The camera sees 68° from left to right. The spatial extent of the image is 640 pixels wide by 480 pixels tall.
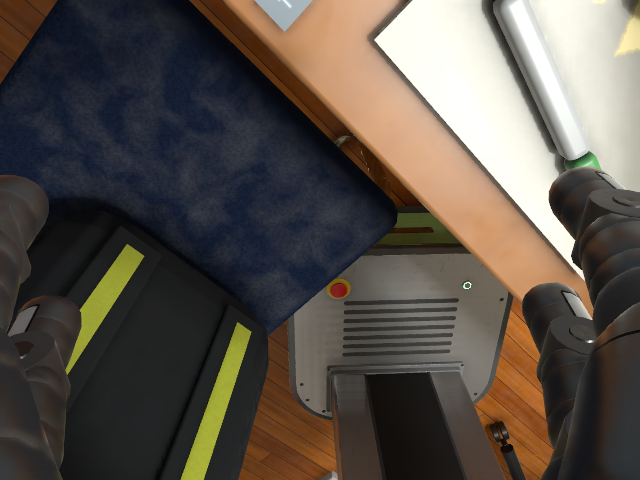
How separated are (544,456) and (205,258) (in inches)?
58.94

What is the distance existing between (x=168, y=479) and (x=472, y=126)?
36.1 cm

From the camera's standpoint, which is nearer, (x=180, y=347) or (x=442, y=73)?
(x=442, y=73)

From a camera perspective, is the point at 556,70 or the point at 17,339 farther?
the point at 556,70

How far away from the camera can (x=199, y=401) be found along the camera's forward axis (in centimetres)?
45.3

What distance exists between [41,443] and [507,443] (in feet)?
5.312

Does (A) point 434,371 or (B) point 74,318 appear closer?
(B) point 74,318

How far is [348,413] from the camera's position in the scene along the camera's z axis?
3.021ft

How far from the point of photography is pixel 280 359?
1335 millimetres

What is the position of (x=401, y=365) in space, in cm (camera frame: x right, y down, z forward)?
(17.5, 26.9, 102.3)

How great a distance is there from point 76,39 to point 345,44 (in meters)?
0.364

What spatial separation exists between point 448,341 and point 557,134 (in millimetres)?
805

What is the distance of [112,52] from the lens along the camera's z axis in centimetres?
49.4

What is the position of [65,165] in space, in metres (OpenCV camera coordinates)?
(-0.292, -0.085, 0.548)

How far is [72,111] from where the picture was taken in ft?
1.705

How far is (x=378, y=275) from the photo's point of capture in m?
0.920

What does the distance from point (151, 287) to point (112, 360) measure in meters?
0.090

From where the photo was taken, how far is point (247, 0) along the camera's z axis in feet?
0.791

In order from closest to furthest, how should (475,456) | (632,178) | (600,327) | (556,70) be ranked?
(600,327)
(556,70)
(632,178)
(475,456)

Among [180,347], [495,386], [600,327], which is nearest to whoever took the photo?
[600,327]

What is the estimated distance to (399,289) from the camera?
3.076 feet

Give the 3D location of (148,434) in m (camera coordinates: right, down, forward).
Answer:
(-0.148, 0.168, 0.412)

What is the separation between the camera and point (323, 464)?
1555 millimetres
